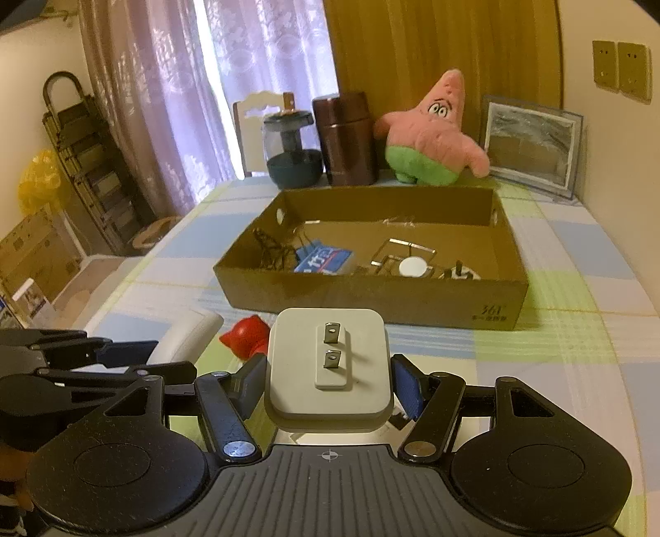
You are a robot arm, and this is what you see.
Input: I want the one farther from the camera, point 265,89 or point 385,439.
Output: point 265,89
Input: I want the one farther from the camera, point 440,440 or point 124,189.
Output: point 124,189
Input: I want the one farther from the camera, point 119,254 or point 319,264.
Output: point 119,254
